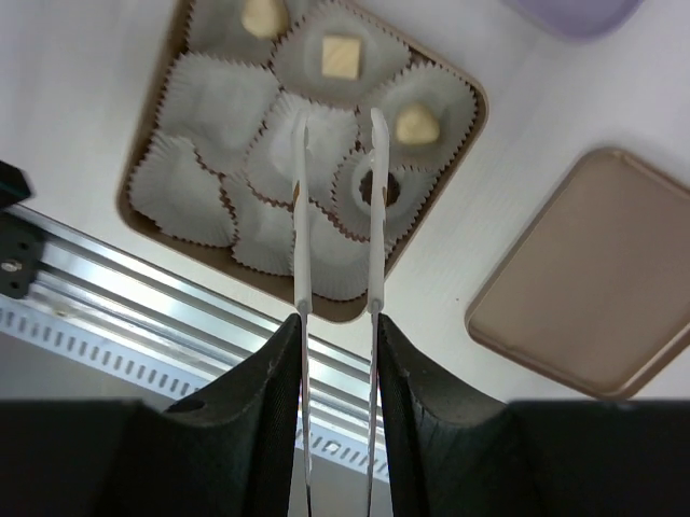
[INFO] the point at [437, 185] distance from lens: 0.28 m.
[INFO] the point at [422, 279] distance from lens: 0.35 m.
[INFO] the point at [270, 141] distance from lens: 0.29 m.
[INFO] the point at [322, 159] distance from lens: 0.29 m.
